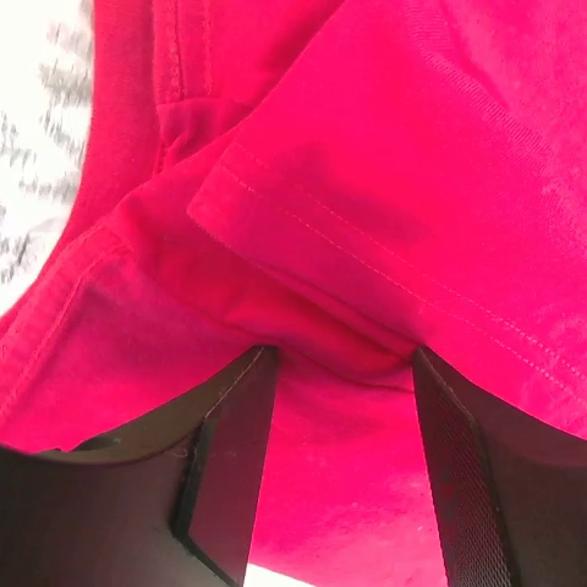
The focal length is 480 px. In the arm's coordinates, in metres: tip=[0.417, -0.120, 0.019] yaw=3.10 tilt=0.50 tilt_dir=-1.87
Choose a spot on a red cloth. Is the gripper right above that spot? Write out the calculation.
Red cloth: pixel (499, 184)
Going straight down, the gripper lands at: (340, 355)
Gap right in the image ≈ 0.044 m
Gap up in the image ≈ 0.053 m
Image right, in the arm's axes = (cos(yaw), sin(yaw)) = (cos(3.10), sin(3.10)) = (-0.999, 0.042)
Image up, in the arm's axes = (-sin(yaw), cos(yaw)) = (-0.042, -0.999)
Move = gap right · image right + gap up · image up = 0.044 · (-0.999, 0.042) + 0.053 · (-0.042, -0.999) = (-0.046, -0.051) m
Target = tip + move = (0.417, -0.120) + (-0.046, -0.051) = (0.371, -0.171) m
Length of the move = √((-0.046)² + (-0.051)²) = 0.069 m
Lined up (within 0.02 m)? 0.069 ≥ 0.02, so no
